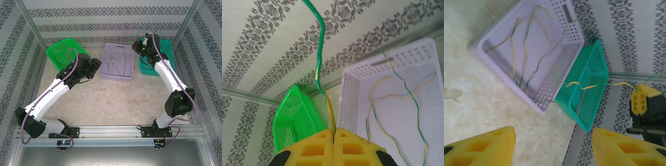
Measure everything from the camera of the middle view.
**Question:** Camera distance of the surface at (236, 6), in cm?
**Answer:** 32.7 cm

**Question:** Distance of the surface at (404, 131) from the lens, in cm?
**Answer:** 33.1 cm

**Question:** Give me the depth of the surface at (293, 18). I need it in cm.
**Answer:** 35.3 cm

**Question:** How far away from the viewer does the surface at (308, 37) sit, in cm?
**Answer:** 41.2 cm

**Question:** quick q: the surface at (272, 86) farther from cam than the surface at (411, 46)?
**Answer:** yes

**Question:** the camera and the surface at (438, 28) more than 70 cm apart?
**Answer:** no

**Question:** So how far is the surface at (308, 37) from the surface at (404, 131), in cm?
**Answer:** 36.7 cm

